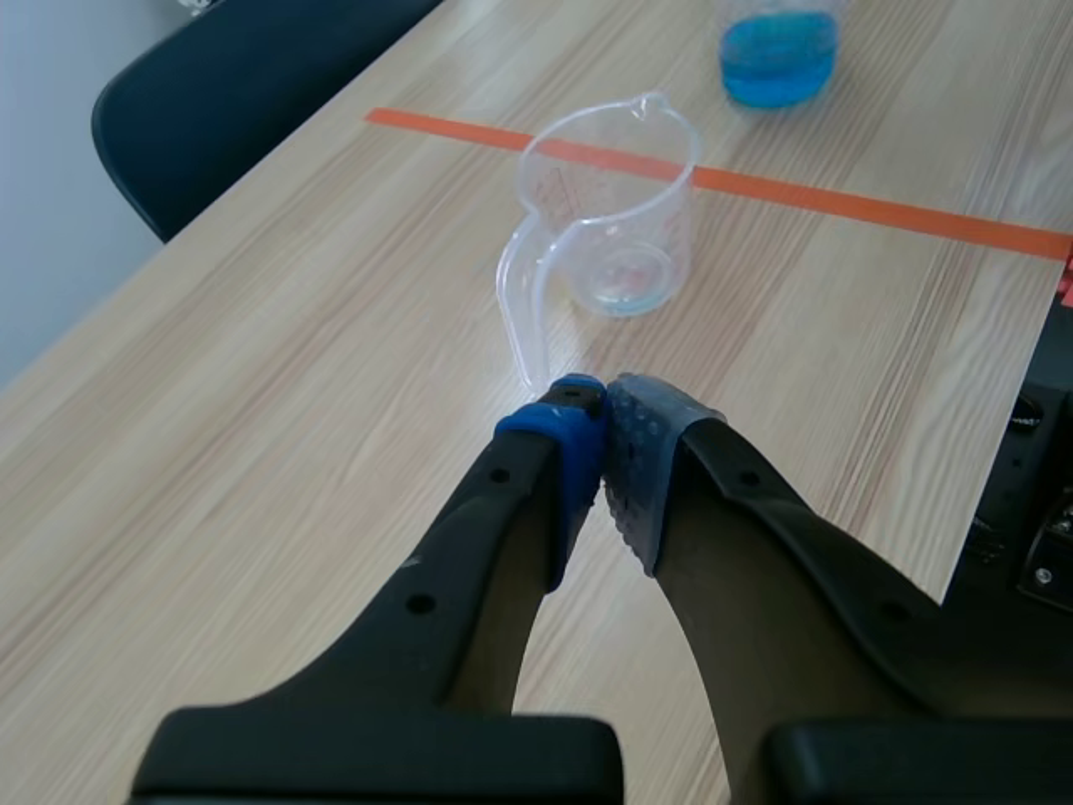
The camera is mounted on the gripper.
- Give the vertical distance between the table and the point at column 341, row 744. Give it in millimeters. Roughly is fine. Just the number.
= 248
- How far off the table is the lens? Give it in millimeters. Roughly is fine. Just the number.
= 286
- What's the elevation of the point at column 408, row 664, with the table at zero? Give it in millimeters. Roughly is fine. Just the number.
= 235
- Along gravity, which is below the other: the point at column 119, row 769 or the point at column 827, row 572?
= point at column 119, row 769
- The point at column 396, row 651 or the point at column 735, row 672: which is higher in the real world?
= point at column 396, row 651
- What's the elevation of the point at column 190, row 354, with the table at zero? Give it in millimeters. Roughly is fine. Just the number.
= 0
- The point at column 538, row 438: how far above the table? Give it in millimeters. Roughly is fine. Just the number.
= 215
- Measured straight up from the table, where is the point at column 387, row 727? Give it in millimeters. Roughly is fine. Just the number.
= 247
